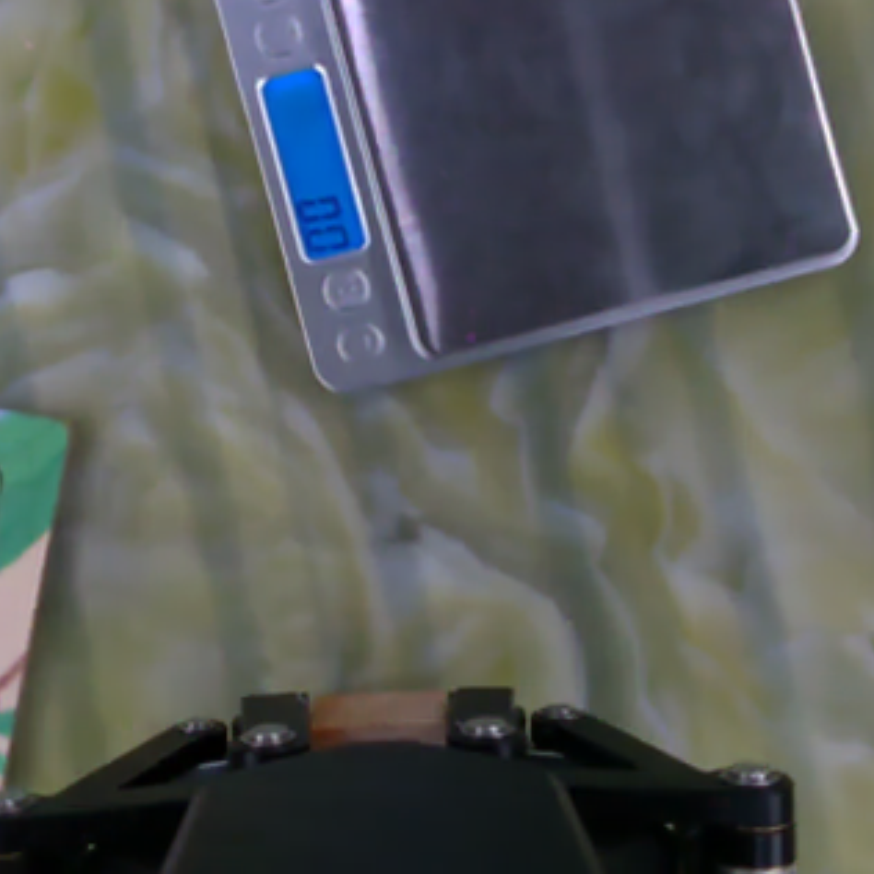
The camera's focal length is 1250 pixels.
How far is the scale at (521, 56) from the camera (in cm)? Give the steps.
Real size: about 12.7 cm
Edges: (265, 176), (802, 32)
Size in the image = sqrt((802 - 265)^2 + (176 - 32)^2) = 556 px
Distance = focal length * real size / size in the image = 1250 * 12.7 / 556 = 28.6 cm
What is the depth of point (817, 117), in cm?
28.5
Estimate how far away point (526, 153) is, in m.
0.285
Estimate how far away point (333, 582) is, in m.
0.298
